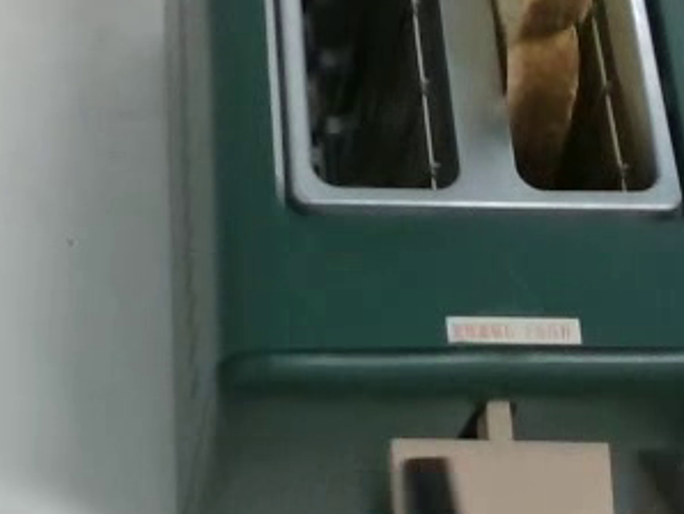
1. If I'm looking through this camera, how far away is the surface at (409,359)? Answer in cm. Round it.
Somewhere near 30 centimetres.
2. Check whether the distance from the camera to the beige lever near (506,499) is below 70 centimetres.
yes
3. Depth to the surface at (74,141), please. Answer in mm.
Somewhere near 493 millimetres.
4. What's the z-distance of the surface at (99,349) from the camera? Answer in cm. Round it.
It's roughly 46 centimetres from the lens.
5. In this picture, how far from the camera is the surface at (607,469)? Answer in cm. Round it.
Roughly 31 centimetres.
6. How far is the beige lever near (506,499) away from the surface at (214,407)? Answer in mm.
They're about 67 millimetres apart.
